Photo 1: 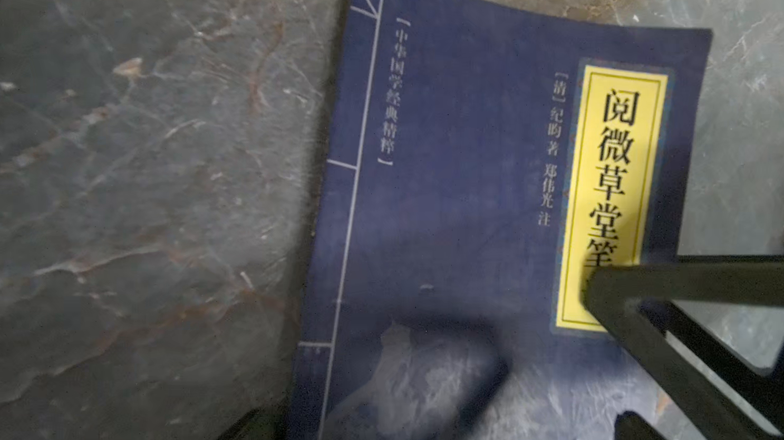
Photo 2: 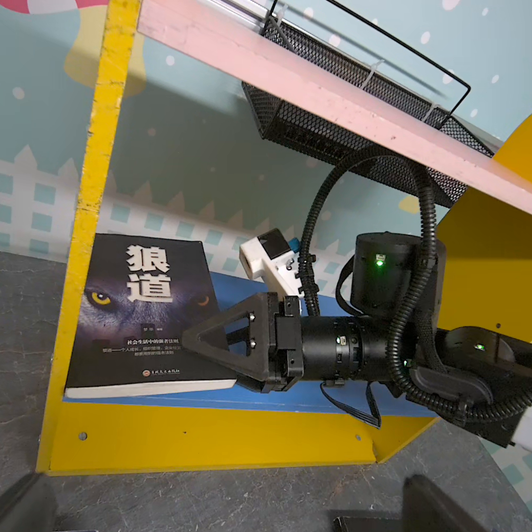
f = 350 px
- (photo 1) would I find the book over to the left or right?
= right
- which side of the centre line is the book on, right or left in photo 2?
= left
